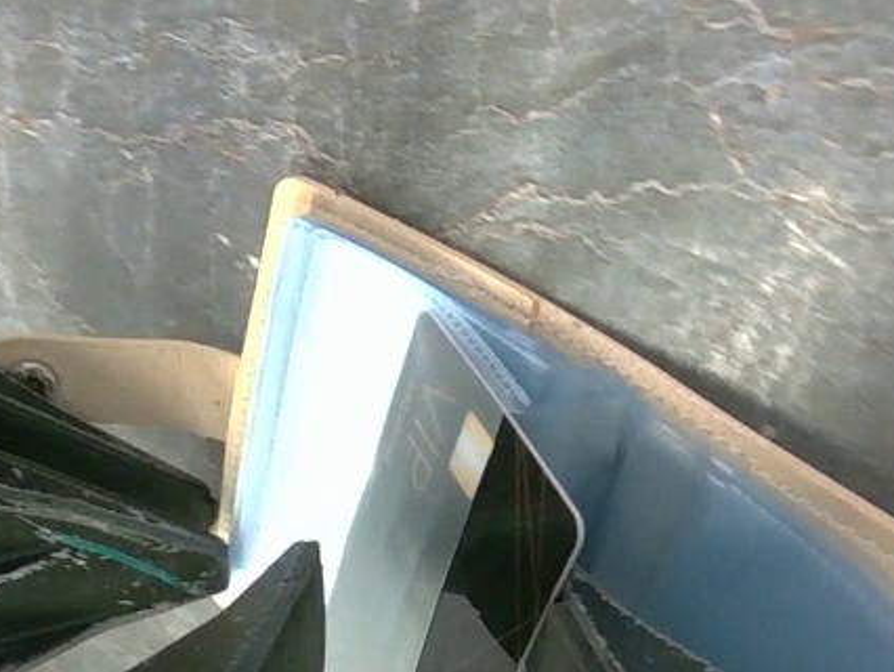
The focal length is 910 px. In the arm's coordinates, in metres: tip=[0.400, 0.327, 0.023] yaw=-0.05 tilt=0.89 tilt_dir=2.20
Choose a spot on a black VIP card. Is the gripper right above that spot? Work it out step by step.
Black VIP card: at (466, 526)
Going straight down, the gripper lands at: (424, 558)
Error right in the image ≈ 0.014 m
Error up in the image ≈ 0.011 m
Image right, in the arm's axes = (cos(yaw), sin(yaw)) = (cos(-0.05), sin(-0.05)) = (0.999, -0.050)
Image up, in the arm's axes = (-sin(yaw), cos(yaw)) = (0.050, 0.999)
Move = error right × image right + error up × image up = 0.014 × (0.999, -0.050) + 0.011 × (0.050, 0.999) = (0.015, 0.010) m
Goal = tip + move = (0.400, 0.327) + (0.015, 0.010) = (0.415, 0.337) m
Length of the move = √(0.015² + 0.010²) = 0.018 m
Lined up (within 0.02 m)? 0.018 < 0.02, so yes
